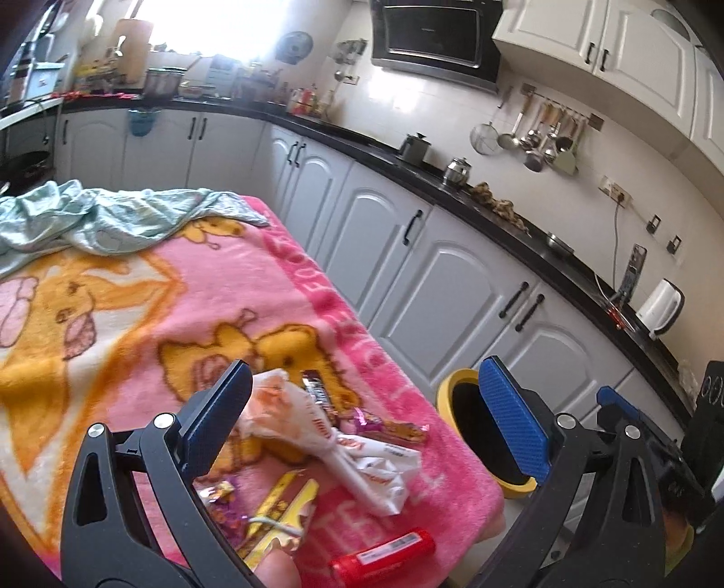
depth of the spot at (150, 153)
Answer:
Maybe 1017 mm.
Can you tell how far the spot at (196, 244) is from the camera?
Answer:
I'd say 411 mm.
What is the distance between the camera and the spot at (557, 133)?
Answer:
Looks like 883 mm.
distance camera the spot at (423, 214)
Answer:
It's 863 mm away.
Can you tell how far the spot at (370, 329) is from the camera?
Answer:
Looks like 1096 mm.
